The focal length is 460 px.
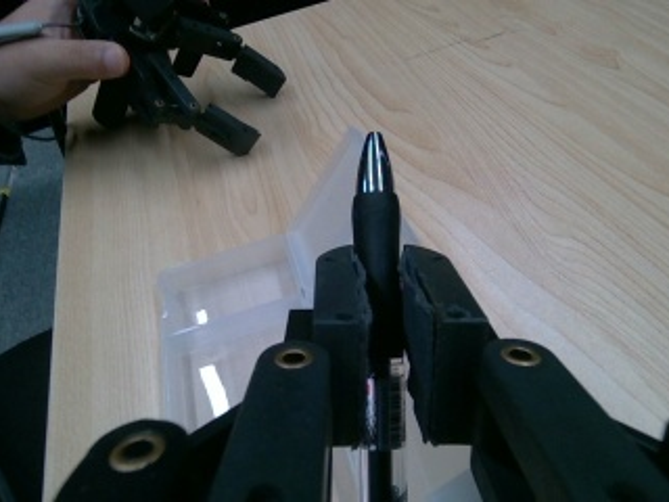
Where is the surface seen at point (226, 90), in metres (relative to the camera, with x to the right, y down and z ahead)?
(-0.091, -0.136, 0.387)

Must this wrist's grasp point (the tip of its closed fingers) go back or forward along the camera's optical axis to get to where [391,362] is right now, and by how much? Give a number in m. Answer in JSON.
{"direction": "back", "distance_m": 0.022}

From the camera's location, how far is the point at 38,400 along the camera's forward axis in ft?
1.014

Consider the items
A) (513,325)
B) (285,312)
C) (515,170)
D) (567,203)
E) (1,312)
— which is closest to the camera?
(513,325)

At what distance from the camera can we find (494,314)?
0.222m

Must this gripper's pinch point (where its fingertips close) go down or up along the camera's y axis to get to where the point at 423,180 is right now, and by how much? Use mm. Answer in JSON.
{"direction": "up", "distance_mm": 51}

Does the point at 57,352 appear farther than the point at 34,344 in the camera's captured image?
No

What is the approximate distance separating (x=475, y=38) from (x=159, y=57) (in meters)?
0.258

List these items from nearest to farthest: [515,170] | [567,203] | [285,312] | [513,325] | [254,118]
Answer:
[513,325], [285,312], [567,203], [515,170], [254,118]

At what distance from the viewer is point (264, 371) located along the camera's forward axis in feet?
0.216

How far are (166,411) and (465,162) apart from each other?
0.737 ft

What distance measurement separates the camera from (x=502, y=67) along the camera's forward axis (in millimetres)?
355

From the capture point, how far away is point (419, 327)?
0.268 feet

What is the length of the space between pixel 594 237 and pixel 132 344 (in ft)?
0.831

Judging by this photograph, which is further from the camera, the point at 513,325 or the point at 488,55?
the point at 488,55

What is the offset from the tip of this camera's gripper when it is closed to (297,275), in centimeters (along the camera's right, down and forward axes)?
(-3.0, 0.7, 14.0)

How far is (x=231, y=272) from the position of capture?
0.259 m

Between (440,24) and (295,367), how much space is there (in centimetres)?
42.5

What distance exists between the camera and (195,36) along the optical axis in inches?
12.64

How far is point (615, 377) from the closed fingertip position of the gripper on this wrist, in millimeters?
148

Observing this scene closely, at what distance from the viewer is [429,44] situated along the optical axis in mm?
390

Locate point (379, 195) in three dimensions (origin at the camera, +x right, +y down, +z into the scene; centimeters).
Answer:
(1.0, -1.2, 9.8)

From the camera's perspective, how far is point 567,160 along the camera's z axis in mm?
282

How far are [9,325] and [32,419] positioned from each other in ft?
3.077

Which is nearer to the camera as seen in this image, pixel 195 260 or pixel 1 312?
pixel 195 260

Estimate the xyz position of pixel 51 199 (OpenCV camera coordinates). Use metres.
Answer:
(-0.830, -0.151, 1.336)

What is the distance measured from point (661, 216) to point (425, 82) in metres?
0.191
